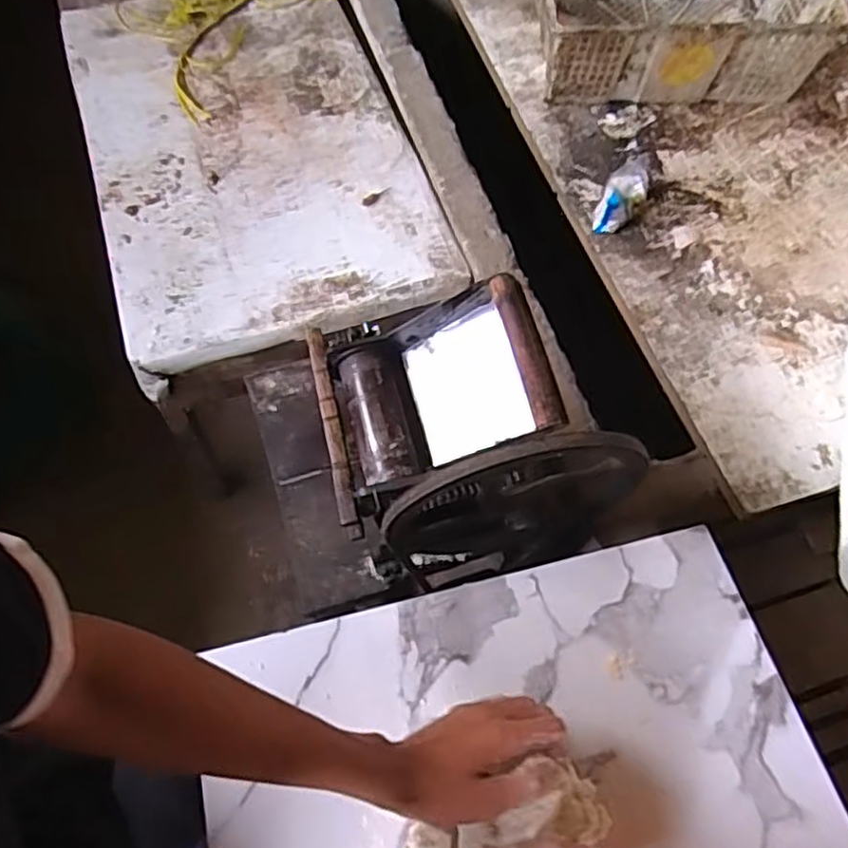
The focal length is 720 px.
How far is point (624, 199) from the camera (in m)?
1.099
